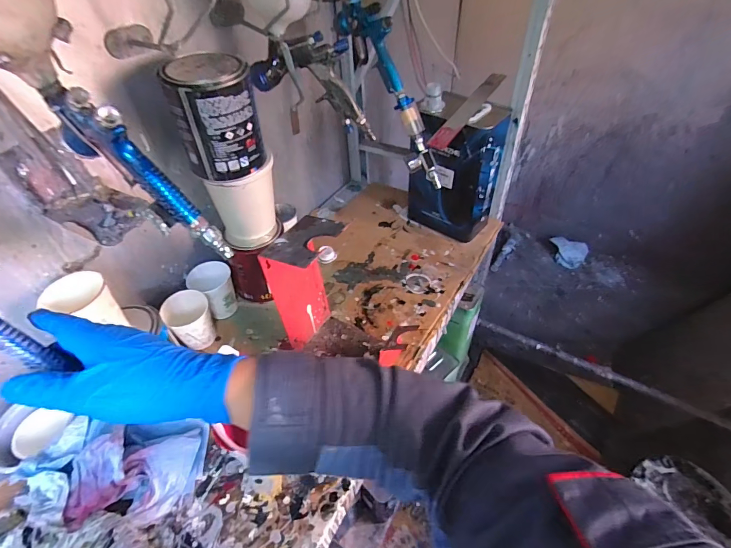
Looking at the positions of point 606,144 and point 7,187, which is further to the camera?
point 606,144

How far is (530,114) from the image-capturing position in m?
1.402

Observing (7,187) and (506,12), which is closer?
(7,187)

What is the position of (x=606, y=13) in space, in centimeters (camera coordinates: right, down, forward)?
(69.3, -74.7, 111.4)

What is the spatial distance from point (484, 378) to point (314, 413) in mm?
1419

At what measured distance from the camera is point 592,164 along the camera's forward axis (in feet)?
4.585

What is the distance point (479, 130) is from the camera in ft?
2.261

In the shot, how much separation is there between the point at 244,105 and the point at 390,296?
40.0cm

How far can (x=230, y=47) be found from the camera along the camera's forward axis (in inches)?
22.97

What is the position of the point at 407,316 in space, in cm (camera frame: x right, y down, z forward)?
(7.4, 7.5, 69.1)

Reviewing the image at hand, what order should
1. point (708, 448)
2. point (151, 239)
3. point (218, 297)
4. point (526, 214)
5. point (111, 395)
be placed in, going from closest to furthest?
point (111, 395), point (151, 239), point (218, 297), point (708, 448), point (526, 214)

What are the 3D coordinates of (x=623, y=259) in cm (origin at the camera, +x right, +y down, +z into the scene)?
(106.2, -6.1, 159.5)

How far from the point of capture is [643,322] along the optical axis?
1.449m

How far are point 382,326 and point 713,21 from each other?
1.238 meters

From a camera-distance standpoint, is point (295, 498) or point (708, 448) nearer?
point (295, 498)

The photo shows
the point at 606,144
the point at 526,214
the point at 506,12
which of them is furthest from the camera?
the point at 526,214

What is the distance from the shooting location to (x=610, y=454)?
1362 millimetres

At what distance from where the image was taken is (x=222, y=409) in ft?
0.921

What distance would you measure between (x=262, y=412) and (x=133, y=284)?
419mm

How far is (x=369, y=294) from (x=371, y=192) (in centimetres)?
34.9

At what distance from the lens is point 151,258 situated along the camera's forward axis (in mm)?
599

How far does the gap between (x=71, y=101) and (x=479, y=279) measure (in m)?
0.913

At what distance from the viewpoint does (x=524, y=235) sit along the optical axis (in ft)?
5.402
